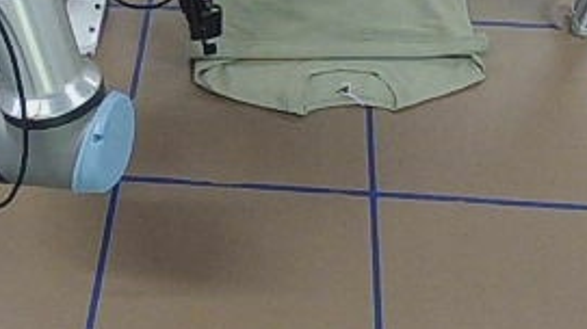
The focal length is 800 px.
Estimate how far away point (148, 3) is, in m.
1.474
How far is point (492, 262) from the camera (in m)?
1.168
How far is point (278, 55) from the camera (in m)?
1.395
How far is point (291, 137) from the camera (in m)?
1.301
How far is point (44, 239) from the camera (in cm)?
118.4
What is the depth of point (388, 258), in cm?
117.0
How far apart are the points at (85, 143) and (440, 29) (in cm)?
81.5
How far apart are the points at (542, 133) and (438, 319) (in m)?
0.405
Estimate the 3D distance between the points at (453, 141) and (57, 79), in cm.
72.1
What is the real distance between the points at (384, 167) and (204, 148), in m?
0.288
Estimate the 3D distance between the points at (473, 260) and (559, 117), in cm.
33.7
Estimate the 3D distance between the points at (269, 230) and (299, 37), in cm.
41.3
